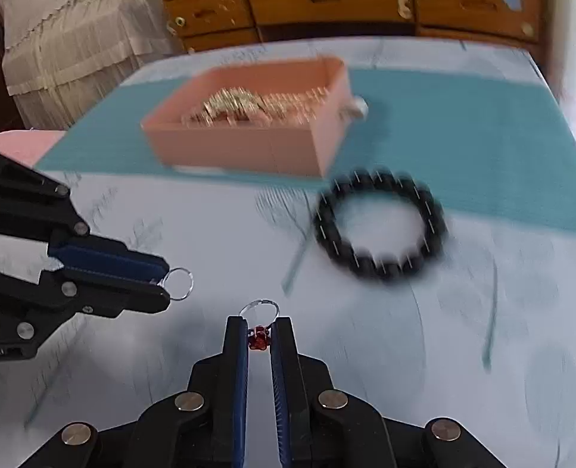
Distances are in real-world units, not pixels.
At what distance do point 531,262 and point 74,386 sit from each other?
11.42 inches

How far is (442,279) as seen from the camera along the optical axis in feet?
0.63

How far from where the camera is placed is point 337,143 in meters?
0.29

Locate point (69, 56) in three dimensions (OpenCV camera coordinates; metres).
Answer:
(-0.967, -0.818, 1.298)

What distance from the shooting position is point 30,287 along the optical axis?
0.11 meters

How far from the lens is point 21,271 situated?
0.903 feet

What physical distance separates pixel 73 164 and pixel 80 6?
132.0cm

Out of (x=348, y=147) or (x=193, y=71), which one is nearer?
(x=348, y=147)

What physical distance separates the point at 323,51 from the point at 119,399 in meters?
0.47

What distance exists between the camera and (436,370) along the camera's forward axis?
0.519ft

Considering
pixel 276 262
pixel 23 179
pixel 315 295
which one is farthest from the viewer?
pixel 276 262

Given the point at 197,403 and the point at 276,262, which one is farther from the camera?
the point at 276,262

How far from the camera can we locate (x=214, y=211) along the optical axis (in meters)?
0.27

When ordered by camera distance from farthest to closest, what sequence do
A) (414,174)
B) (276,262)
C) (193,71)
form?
(193,71) > (414,174) > (276,262)

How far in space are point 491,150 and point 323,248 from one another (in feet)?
0.54

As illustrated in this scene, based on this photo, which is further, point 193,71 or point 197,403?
point 193,71

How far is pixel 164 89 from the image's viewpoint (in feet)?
1.60

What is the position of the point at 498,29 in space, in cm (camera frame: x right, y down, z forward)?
(53.1, -50.1, 69.0)

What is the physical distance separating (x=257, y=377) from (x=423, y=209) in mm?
141

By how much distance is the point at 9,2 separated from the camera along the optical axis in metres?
1.47

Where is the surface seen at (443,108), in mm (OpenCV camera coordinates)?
(148, -118, 308)

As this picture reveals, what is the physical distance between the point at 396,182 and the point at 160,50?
50.88 inches

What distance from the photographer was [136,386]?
182mm
